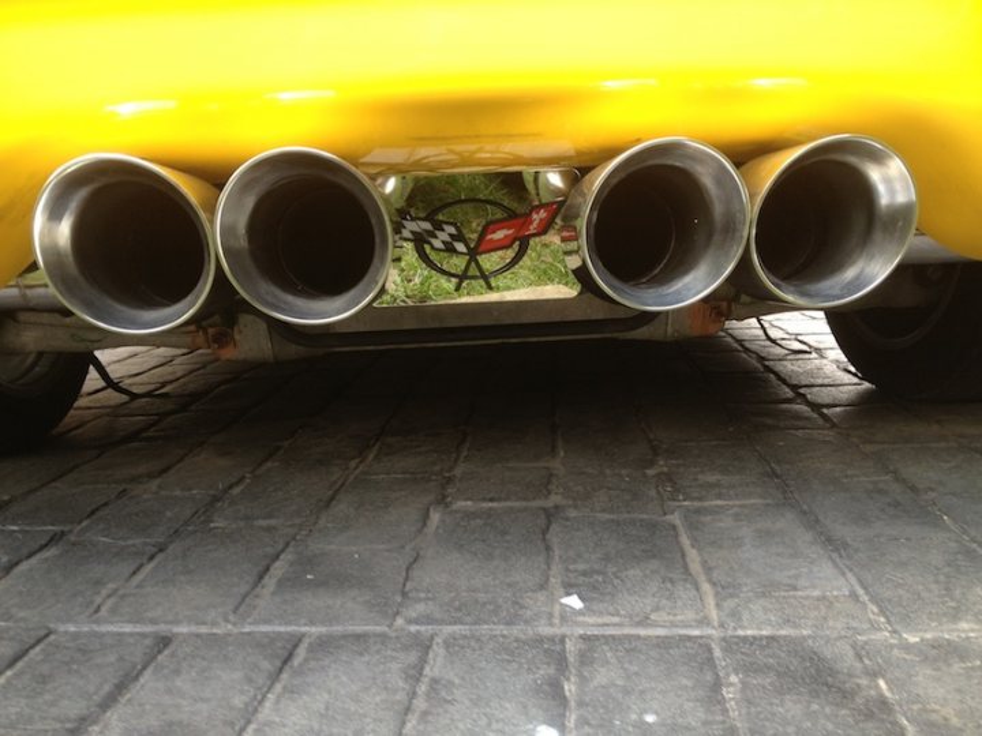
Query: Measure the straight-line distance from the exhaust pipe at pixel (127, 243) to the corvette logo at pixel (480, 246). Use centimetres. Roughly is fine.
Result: 21 centimeters
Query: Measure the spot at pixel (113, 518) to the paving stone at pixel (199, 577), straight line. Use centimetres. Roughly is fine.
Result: 12 centimeters
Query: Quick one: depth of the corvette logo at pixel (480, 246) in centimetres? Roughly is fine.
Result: 81 centimeters
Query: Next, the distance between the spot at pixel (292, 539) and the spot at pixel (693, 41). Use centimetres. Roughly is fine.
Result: 39 centimeters
